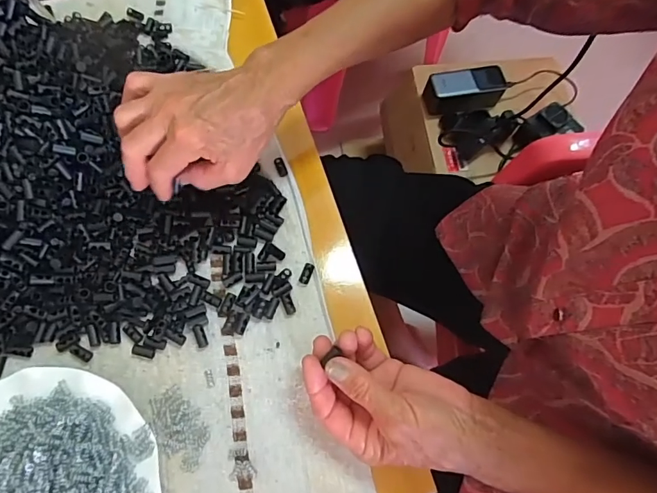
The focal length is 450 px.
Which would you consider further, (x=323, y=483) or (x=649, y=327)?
(x=323, y=483)

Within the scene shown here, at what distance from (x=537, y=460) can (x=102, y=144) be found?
1.413 feet

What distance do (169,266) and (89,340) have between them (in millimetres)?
91

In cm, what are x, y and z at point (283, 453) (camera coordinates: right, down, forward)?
(-3.7, 16.6, 35.8)

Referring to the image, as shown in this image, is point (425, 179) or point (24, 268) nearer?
point (24, 268)

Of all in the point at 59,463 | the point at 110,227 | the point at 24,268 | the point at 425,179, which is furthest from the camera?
the point at 425,179

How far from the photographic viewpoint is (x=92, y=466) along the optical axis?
315mm

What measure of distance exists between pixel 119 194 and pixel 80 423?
0.196 metres

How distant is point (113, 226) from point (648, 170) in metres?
0.407

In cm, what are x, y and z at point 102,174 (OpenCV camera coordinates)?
(-20.8, -6.6, 39.5)

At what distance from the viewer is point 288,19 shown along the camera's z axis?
733 mm

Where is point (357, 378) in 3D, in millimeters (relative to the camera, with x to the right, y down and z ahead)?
(20, 95, 324)

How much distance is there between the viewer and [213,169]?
0.360 m

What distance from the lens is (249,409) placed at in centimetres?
36.7

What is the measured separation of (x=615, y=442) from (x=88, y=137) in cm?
52.1

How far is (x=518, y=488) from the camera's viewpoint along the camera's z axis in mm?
325

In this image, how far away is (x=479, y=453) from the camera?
316mm

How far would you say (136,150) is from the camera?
1.119ft

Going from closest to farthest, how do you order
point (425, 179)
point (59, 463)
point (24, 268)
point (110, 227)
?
point (59, 463) → point (24, 268) → point (110, 227) → point (425, 179)

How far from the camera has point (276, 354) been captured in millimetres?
385

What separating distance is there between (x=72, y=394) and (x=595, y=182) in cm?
41.7

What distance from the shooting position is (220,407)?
0.364m

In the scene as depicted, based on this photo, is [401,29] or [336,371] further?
[401,29]
